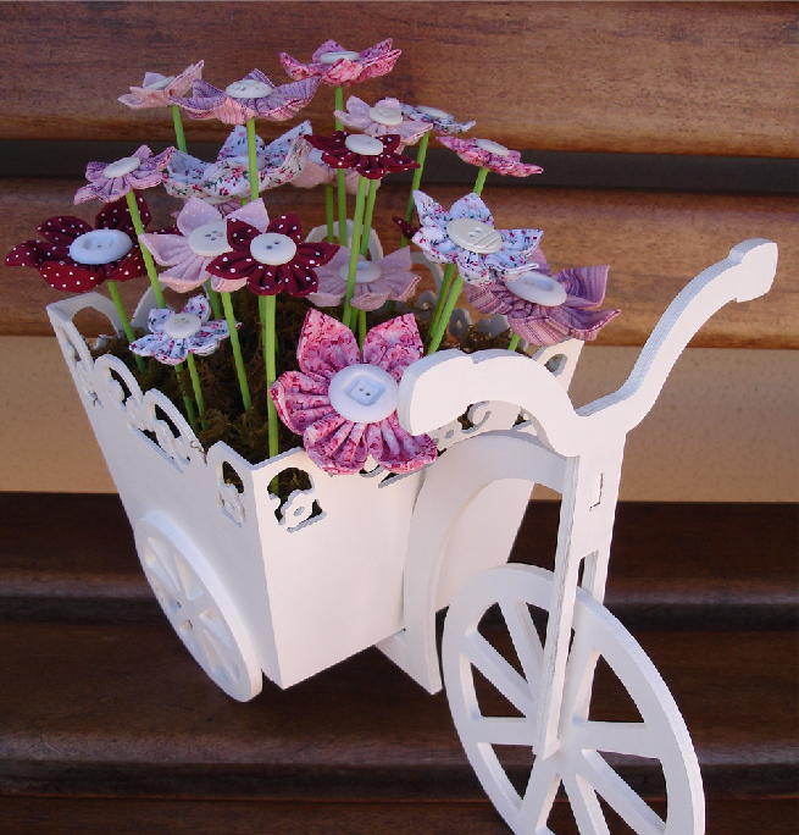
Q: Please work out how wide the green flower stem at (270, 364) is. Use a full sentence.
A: Width-wise, the green flower stem at (270, 364) comes in at 0.003 m.
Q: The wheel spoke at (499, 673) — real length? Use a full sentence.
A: The physical length of the wheel spoke at (499, 673) comes to roughly 0.041 m.
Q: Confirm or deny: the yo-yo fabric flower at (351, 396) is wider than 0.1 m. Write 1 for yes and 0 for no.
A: 0
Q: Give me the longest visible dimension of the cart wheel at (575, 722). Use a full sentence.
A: Judging from the image, the cart wheel at (575, 722) is about 0.126 m long.
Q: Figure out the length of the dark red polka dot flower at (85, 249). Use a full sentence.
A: The maximum extent of the dark red polka dot flower at (85, 249) is roughly 0.059 m.
